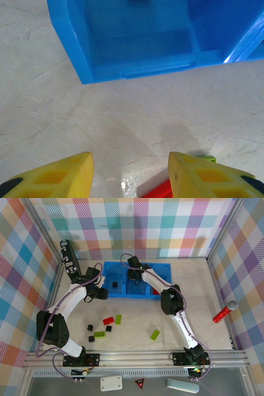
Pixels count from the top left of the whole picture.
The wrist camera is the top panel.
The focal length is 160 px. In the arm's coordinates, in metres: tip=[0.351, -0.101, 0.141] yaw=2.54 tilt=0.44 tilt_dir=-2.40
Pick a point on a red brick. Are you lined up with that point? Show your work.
Red brick: pixel (159, 190)
Going straight down, the gripper lands at: (120, 123)
Offset right in the picture ≈ 0.051 m
Offset up in the picture ≈ -0.091 m
Picture right, in the arm's axes = (cos(yaw), sin(yaw)) = (cos(2.54), sin(2.54)) = (-0.824, 0.566)
Picture up, in the arm's axes = (-sin(yaw), cos(yaw)) = (-0.566, -0.824)
Move = offset right · picture right + offset up · picture up = 0.051 · (-0.824, 0.566) + (-0.091) · (-0.566, -0.824) = (0.009, 0.104) m
New position = tip + move = (0.351, -0.101) + (0.009, 0.104) = (0.360, 0.003) m
Distance to move = √(0.009² + 0.104²) = 0.104 m
Lined up (within 0.02 m)? 0.104 ≥ 0.02, so no
